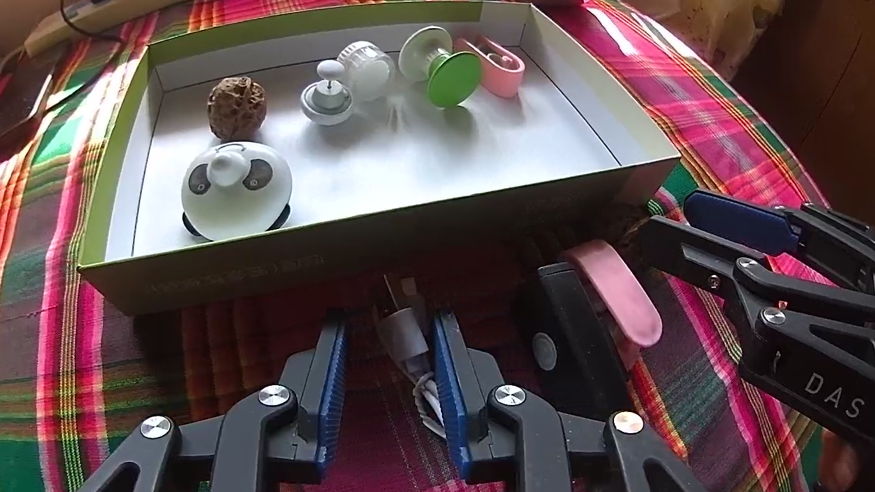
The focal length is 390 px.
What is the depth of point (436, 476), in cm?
10.0
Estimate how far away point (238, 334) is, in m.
0.124
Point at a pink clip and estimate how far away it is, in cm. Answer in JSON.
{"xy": [595, 260], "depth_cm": 12.4}
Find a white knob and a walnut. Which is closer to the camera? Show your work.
White knob: at (228, 167), depth ≈ 13.4 cm
Walnut: at (235, 109), depth ≈ 16.0 cm
Compare the depths: 13.4 < 16.0
Answer: white knob
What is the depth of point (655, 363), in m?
0.121
